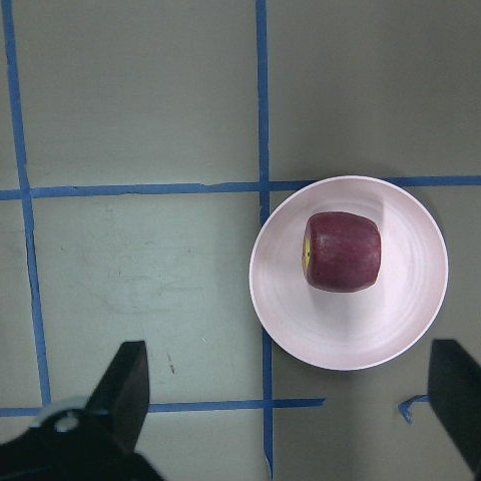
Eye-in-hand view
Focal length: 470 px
The gap between the jaw tips and the apple at (342, 253) is about 10.1in.
